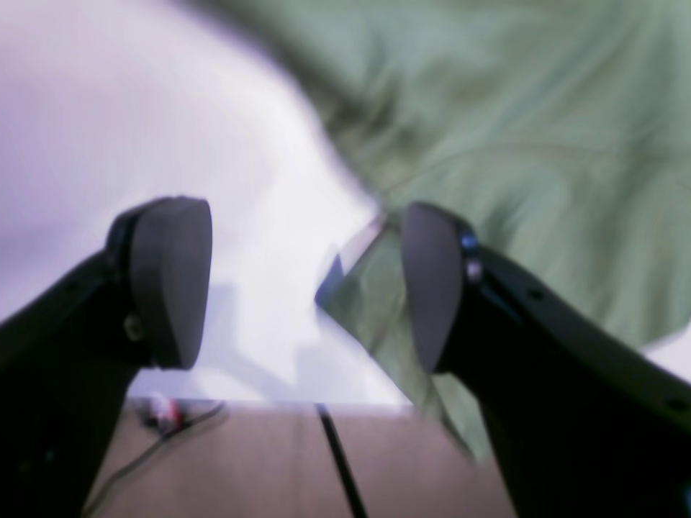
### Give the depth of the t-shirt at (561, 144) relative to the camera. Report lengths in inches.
9.8

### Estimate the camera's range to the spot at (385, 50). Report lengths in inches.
8.3

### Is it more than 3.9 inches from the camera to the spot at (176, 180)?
Yes.

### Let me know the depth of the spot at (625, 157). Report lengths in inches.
10.2

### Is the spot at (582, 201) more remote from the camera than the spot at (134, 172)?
Yes.

